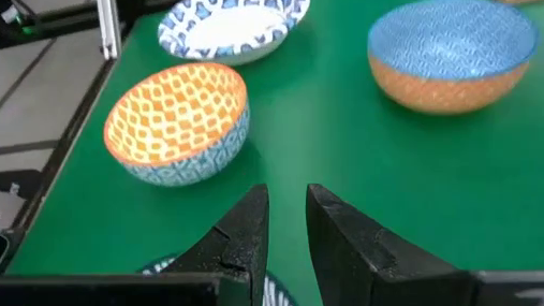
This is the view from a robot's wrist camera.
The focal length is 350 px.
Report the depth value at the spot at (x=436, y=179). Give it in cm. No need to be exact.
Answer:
about 25cm
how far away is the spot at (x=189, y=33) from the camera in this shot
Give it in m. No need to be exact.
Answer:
about 0.44m
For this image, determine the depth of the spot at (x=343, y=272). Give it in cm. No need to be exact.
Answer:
about 8cm
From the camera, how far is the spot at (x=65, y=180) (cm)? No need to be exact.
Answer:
about 33cm
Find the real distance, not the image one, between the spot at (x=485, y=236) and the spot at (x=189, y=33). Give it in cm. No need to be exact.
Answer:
about 38cm
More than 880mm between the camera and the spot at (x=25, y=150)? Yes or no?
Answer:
yes
